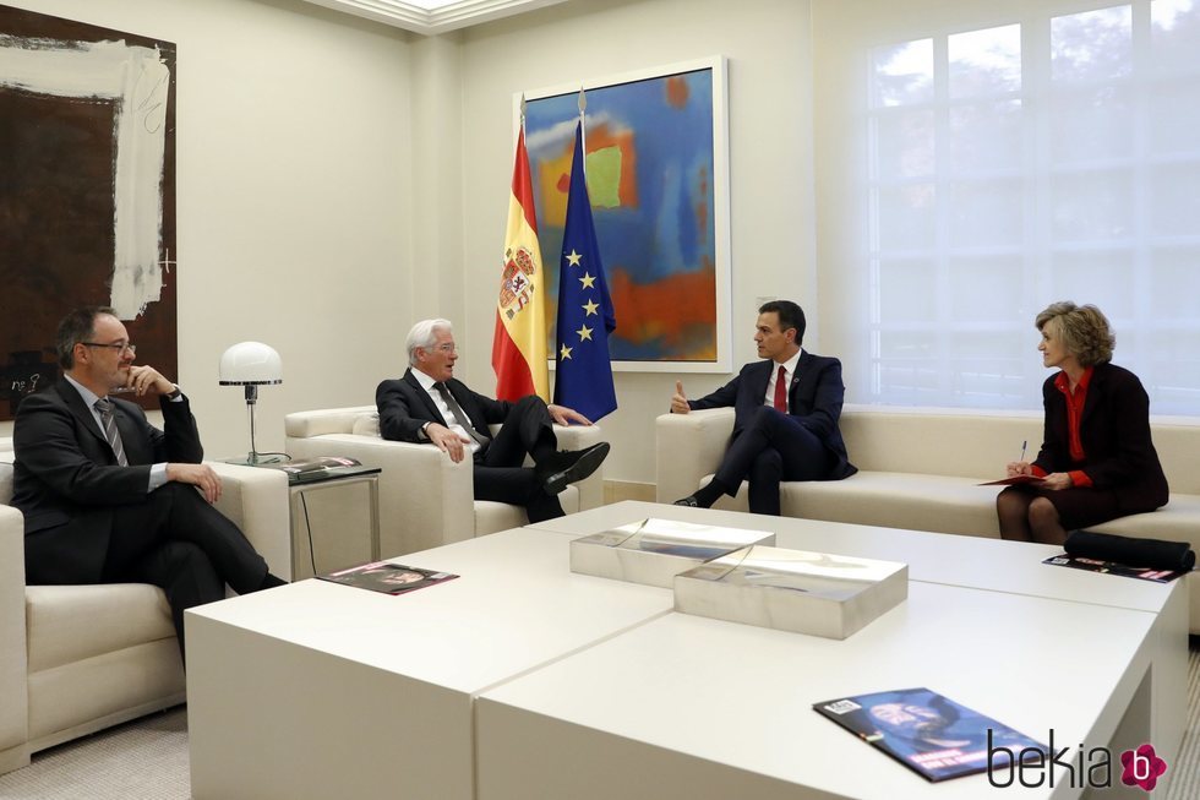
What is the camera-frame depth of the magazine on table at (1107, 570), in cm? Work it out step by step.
Edge pixels: (1047, 559), (1177, 578)
Real span across the view ≈ 32.2 cm
Apparent span = √((1177 − 1047)² + (578 − 559)²) = 131 px
Focal length ≈ 1030 px
Distance = focal length × real span / apparent span = 1030 × 32.2 / 131 = 253.2 cm
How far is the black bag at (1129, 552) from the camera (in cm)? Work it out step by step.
Edge pixels: (1064, 543), (1196, 559)
Real span across the view ≈ 33.1 cm
Apparent span = √((1196 − 1064)² + (559 − 543)²) = 133 px
Distance = focal length × real span / apparent span = 1030 × 33.1 / 133 = 256.3 cm
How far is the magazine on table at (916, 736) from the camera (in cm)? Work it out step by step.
Edge pixels: (813, 706), (1047, 756)
Real span across the view ≈ 34.3 cm
Apparent span = √((1047 − 813)² + (756 − 706)²) = 239 px
Distance = focal length × real span / apparent span = 1030 × 34.3 / 239 = 147.8 cm
